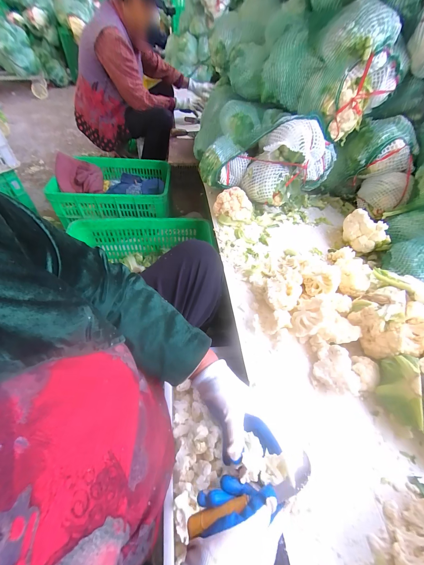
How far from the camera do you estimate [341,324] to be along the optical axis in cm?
52.6

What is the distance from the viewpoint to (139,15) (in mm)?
1383

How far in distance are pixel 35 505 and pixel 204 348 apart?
0.24 metres

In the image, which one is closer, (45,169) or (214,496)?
(214,496)

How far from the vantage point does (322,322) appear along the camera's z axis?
487 mm

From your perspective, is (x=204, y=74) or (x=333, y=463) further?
(x=204, y=74)

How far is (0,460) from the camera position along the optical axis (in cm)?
15.4

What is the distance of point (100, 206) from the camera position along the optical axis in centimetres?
103.9

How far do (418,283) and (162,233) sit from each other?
82.2cm

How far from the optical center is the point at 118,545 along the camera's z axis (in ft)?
0.67

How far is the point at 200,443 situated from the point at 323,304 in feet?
1.29

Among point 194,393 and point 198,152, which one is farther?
point 198,152

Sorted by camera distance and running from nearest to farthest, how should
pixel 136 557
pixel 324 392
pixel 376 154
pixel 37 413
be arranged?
pixel 37 413
pixel 136 557
pixel 324 392
pixel 376 154

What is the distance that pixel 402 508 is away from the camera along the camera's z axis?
37.0cm

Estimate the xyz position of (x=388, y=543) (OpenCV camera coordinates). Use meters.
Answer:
(0.265, 0.393, 0.345)

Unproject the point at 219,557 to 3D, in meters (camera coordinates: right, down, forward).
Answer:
(0.008, 0.292, 0.244)

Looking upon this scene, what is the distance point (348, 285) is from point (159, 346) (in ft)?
1.57

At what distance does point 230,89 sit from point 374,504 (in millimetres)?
1323

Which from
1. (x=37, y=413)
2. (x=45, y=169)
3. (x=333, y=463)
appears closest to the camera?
(x=37, y=413)

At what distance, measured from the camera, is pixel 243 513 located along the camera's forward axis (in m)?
0.27

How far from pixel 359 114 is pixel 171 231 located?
72.6 centimetres

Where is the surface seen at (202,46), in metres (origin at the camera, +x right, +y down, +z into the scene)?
(-0.067, -1.723, 1.678)

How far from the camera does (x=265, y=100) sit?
2.771 ft
